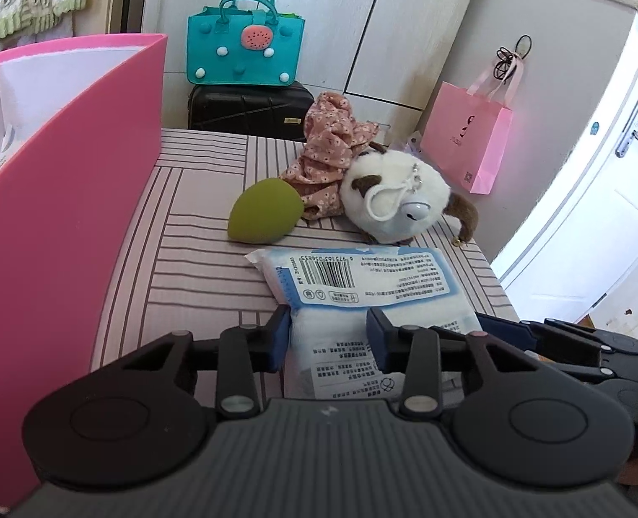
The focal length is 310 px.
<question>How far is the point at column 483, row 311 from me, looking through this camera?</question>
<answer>Depth: 22.6 centimeters.</answer>
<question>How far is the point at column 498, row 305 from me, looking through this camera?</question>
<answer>Depth: 23.6 centimeters.</answer>
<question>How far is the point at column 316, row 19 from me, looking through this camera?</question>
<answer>Depth: 75.1 centimeters.</answer>
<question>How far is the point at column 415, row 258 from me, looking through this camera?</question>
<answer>Depth: 20.8 centimeters.</answer>
